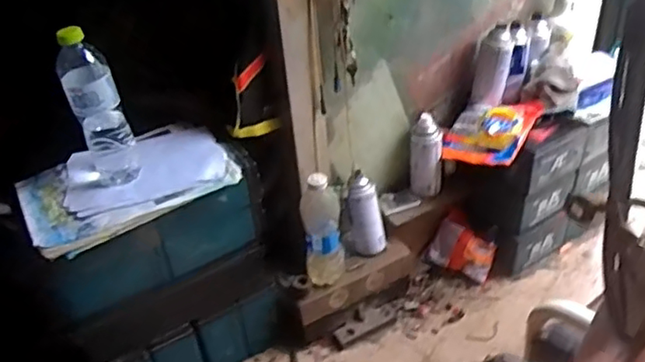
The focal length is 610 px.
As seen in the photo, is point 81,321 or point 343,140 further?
point 343,140

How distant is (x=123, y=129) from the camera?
87.8cm

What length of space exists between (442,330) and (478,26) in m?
0.58

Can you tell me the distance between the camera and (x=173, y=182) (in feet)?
2.88

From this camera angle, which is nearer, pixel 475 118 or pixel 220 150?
pixel 220 150

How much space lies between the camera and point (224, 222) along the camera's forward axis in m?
0.94

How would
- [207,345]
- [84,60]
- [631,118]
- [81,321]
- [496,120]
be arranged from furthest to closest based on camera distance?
[496,120] → [207,345] → [81,321] → [84,60] → [631,118]

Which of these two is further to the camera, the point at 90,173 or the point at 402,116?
the point at 402,116

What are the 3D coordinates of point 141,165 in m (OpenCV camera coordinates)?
(-0.269, -0.022, 0.903)

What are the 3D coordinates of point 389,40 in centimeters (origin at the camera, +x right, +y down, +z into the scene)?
(11.8, -24.5, 106.4)

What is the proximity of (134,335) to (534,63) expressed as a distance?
0.89 m

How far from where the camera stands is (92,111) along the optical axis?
2.717ft

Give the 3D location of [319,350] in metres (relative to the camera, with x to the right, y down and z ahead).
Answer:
(-0.005, 0.314, 1.127)

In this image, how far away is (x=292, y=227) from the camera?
1158 millimetres

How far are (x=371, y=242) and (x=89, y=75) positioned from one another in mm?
577

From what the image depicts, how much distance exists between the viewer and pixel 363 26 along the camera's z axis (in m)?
1.01

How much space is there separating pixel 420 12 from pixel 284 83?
1.001ft

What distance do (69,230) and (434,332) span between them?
26.94 inches

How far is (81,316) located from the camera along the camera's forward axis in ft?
2.93

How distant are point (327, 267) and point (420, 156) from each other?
10.93 inches

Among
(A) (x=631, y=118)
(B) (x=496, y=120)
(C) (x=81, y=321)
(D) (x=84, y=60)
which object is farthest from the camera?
(B) (x=496, y=120)

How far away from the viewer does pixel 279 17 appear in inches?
34.72

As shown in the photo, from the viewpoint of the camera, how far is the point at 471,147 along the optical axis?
1.15 metres
